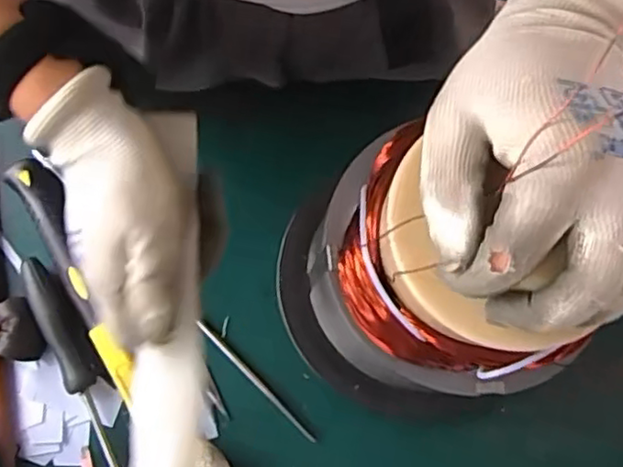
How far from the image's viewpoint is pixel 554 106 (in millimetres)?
233

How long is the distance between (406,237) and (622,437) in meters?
0.32

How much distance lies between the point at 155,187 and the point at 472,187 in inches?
5.74

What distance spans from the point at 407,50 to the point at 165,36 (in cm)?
15.1

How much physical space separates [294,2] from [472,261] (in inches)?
7.86

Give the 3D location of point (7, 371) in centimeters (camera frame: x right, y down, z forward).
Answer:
(-22.2, 10.0, 45.9)

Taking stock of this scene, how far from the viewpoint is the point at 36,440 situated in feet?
1.49

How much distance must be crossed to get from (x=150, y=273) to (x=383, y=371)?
0.649ft

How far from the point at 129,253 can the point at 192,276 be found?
0.04m

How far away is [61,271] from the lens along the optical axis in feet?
1.51

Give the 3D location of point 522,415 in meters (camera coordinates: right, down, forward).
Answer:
(0.154, 0.133, 0.501)

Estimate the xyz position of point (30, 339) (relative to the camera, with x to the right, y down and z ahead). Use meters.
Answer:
(-0.202, 0.075, 0.452)

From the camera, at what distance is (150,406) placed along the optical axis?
0.31 meters

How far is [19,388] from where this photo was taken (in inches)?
17.97

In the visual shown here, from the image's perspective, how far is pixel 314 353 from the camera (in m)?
0.48

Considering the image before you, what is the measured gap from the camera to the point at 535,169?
0.767ft

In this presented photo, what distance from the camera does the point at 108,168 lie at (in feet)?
0.98

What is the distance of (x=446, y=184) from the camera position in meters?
0.25
